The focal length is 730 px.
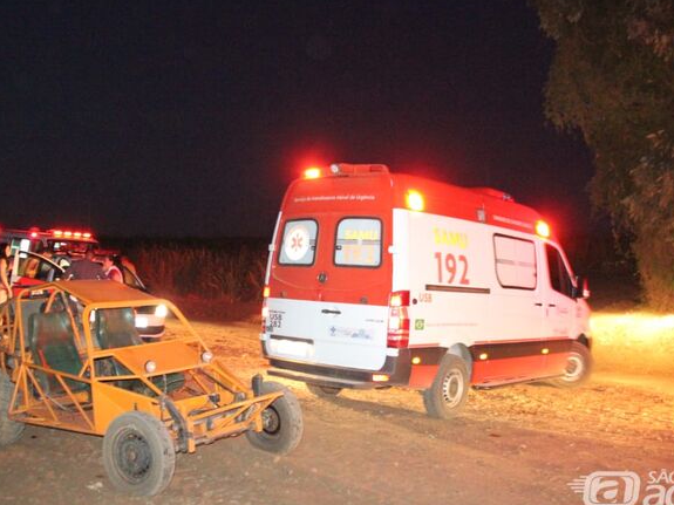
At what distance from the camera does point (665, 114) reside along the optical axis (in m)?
13.7

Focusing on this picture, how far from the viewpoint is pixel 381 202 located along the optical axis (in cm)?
768

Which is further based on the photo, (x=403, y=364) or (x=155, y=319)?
(x=155, y=319)

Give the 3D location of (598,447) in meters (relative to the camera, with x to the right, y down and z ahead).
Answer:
(2.51, 1.87, 7.16)

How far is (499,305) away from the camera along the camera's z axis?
29.6 feet

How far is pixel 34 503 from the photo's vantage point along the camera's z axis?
530 cm

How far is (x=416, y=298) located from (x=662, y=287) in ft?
31.2

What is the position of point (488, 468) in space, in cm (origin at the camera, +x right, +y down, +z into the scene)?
(130, 185, 637)

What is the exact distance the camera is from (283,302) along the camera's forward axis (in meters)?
8.39

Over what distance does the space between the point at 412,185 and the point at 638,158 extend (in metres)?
8.70

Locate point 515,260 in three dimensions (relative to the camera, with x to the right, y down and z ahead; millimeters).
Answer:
(2278, 104, 9450)

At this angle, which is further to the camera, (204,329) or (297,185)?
(204,329)

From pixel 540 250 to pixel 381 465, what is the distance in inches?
189

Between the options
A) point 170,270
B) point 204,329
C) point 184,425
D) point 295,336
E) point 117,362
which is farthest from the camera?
point 170,270

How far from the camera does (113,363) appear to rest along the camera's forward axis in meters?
6.61

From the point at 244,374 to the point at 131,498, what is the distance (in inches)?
199

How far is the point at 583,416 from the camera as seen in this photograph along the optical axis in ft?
28.3

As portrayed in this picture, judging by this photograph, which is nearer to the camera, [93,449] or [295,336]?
[93,449]

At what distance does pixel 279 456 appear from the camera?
6.48 meters

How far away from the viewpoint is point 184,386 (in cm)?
669

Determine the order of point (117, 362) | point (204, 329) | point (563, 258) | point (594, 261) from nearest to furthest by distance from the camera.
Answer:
point (117, 362)
point (563, 258)
point (204, 329)
point (594, 261)

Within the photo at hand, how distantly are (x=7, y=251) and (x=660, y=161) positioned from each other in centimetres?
1138

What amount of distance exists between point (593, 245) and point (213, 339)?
83.5 ft
